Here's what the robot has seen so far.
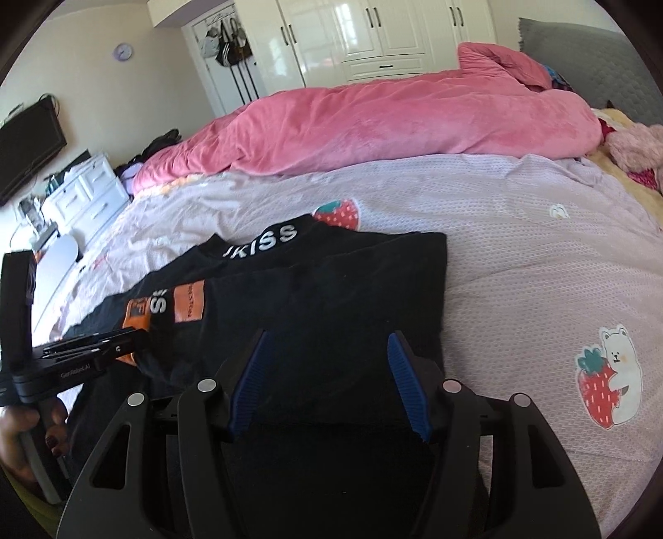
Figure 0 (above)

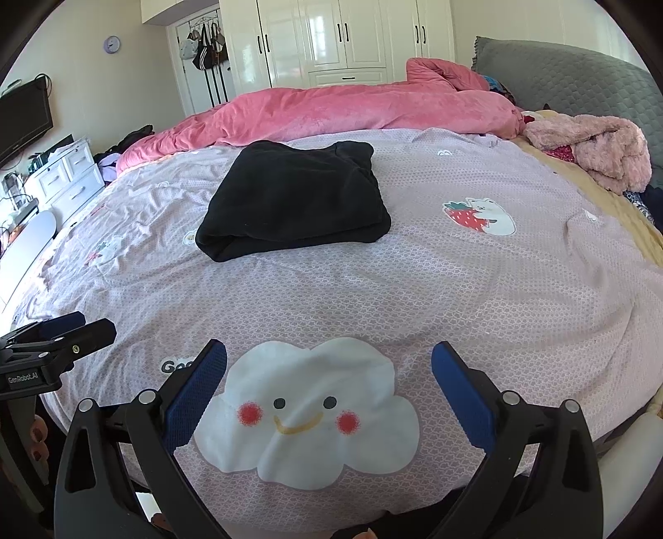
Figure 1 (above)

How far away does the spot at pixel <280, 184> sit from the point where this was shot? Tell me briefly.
Estimated at 0.237 m.
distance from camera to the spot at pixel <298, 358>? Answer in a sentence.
It's roughly 0.151 m from the lens.
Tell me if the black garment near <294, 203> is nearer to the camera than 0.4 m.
Yep.
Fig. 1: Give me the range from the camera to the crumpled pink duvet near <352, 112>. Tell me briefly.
Looks like 0.465 m.
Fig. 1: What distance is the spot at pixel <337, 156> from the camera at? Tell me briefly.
0.297 m or so.
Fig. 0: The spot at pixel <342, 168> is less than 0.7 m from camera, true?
Yep.
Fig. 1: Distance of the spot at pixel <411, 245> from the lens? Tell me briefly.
Roughly 0.224 m from the viewpoint.
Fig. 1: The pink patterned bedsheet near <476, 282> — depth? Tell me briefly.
Approximately 0.174 m.
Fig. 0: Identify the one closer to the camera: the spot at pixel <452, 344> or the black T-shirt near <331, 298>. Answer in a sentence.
It's the spot at pixel <452, 344>.
